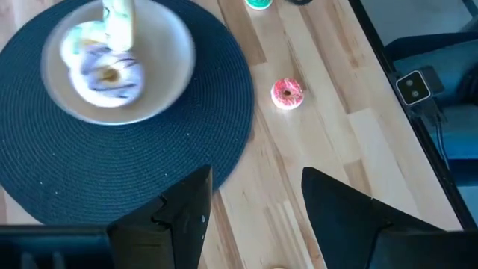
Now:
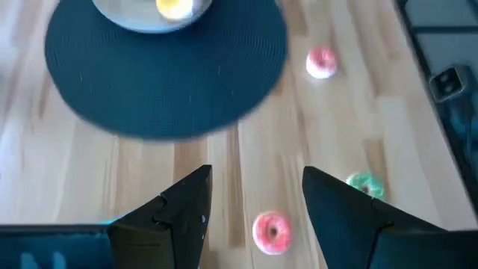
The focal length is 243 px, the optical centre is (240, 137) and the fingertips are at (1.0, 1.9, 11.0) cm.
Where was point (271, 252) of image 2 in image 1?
out of view
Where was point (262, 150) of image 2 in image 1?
[250, 209]
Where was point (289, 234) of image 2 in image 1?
out of view
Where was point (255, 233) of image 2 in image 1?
out of view
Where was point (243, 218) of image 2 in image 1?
out of view
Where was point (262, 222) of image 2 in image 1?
out of view
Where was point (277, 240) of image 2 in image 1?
out of view
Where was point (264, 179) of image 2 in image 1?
[258, 239]
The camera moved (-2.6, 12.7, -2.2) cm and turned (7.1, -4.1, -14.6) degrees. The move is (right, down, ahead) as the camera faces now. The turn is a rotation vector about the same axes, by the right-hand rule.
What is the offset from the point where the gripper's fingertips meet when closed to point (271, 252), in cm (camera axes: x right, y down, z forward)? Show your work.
In image 1: out of view, so can't triangulate
Estimated depth ≈ 29.6 cm
Right of the camera ≈ 3.8 cm
Down from the camera ≈ 14.2 cm
Offset = (right, down, depth) − fingertips = (3.8, 14.2, 29.6) − (1.0, 1.9, 11.0) = (2.8, 12.3, 18.6) cm
Between the fingers? no
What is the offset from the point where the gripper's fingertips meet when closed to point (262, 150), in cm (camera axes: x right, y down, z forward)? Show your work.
In image 1: (250, 209)
Lens distortion: small
Corrected for the turn = (250, 209) rotated by (-7.1, 4.1, 14.6) degrees = (245, 246)
Parallax in y = 246 − 150 = 96 px
Pixels from centre = 246 − 137 = 109 px
Depth = (focal length × move down − pixels from centre × move ahead) / parallax = (243 × 12.7 − 109 × (-2.2)) / 96 = (3086.1 − (-239.8)) / 96 = 3325.9 / 96 = 34.6 cm
Right of the camera = (x − centre x) × depth / focal length = (262 − 240) × 34.6 / 243 = 3.1 cm
Down from the camera = (y − centre y) × depth / focal length = (150 − 137) × 34.6 / 243 = 1.9 cm
Offset = (right, down, depth) − fingertips = (3.1, 1.9, 34.6) − (1.0, 1.9, 11.0) = (2.1, 0.0, 23.6) cm
Between the fingers? no
